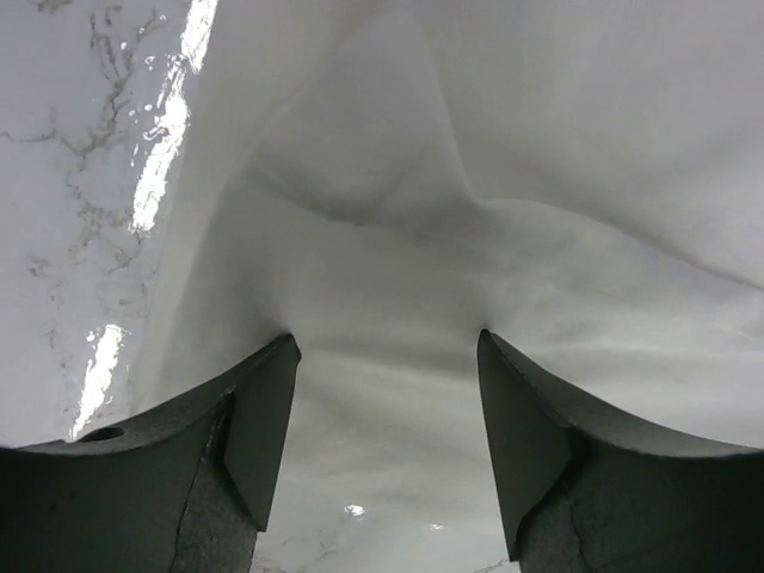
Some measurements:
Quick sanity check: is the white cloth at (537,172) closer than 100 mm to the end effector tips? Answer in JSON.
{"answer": true}
